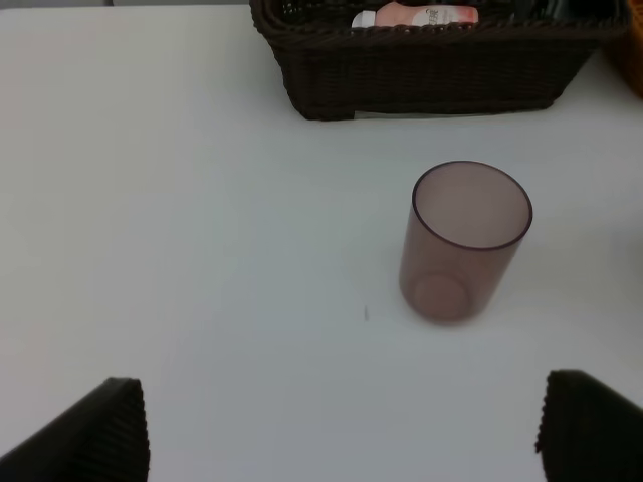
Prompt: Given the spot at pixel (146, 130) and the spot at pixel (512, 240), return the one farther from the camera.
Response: The spot at pixel (146, 130)

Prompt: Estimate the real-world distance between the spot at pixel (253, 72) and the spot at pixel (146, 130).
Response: 11.7 centimeters

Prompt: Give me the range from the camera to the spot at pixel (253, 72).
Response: 56.6 centimeters

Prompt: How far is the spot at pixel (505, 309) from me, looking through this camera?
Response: 42.0 centimeters

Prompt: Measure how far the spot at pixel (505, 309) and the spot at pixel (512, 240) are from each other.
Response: 8.8 centimeters

